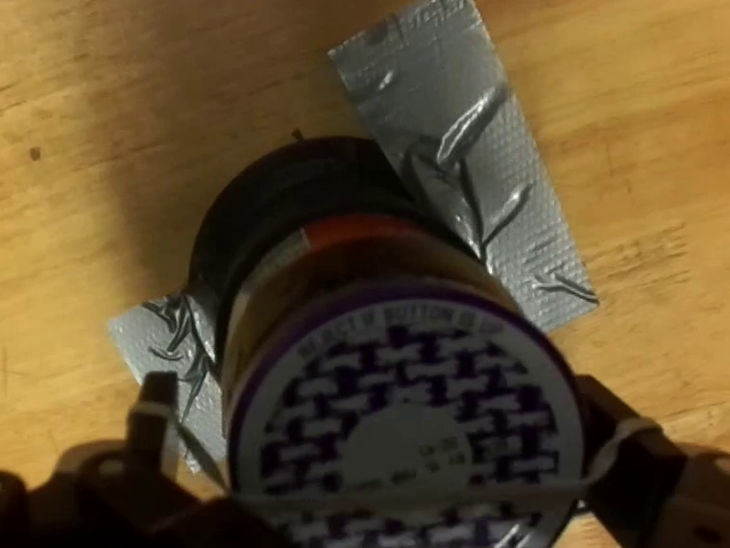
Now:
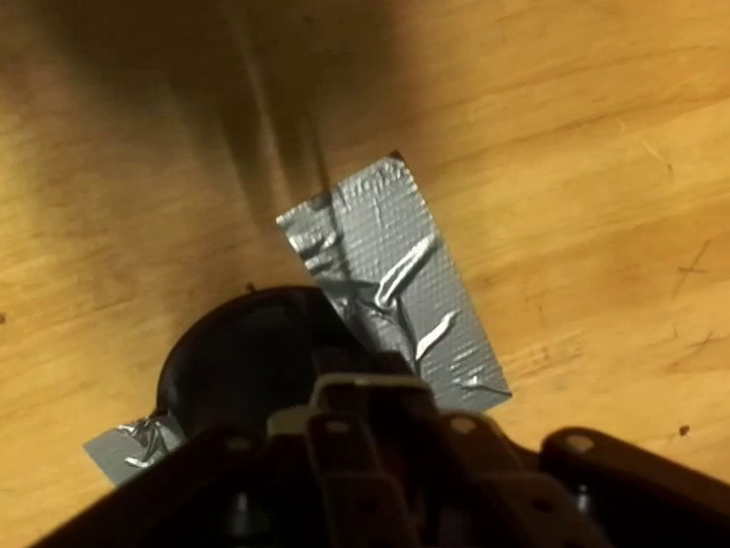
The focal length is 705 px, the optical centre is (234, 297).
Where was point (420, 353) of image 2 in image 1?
[486, 234]
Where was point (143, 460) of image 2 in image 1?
[170, 349]
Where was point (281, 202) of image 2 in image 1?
[334, 33]
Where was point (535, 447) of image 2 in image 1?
[630, 383]
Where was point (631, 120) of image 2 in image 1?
out of view
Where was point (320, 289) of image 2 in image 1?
[374, 141]
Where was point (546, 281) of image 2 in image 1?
[633, 151]
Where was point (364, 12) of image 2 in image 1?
out of view
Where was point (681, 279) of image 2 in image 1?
out of view
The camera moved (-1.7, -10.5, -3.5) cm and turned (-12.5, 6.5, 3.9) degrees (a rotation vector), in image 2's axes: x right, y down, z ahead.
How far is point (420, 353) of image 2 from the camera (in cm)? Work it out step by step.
Match in image 1: (486, 234)
Lens distortion: small
Corrected for the turn = (486, 234) rotated by (12.5, -6.5, -3.9) degrees = (398, 63)
Parallax in y = 63 - 353 = -290 px
Pixels from centre = 63 - 297 = -234 px
Depth = (focal length · move down - pixels from centre · move ahead) / parallax = (705 · (-10.5) - (-234) · (-3.5)) / (-290) = (-7402.5 - 819) / (-290) = -8221.5 / (-290) = 28.4 cm
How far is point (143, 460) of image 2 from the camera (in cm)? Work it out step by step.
Match in image 1: (170, 349)
Lens distortion: small
Corrected for the turn = (170, 349) rotated by (12.5, -6.5, -3.9) degrees = (86, 201)
Parallax in y = 201 - 460 = -259 px
Pixels from centre = 201 - 297 = -96 px
Depth = (focal length · move down - pixels from centre · move ahead) / parallax = (705 · (-10.5) - (-96) · (-3.5)) / (-259) = (-7402.5 - 336) / (-259) = -7738.5 / (-259) = 29.9 cm
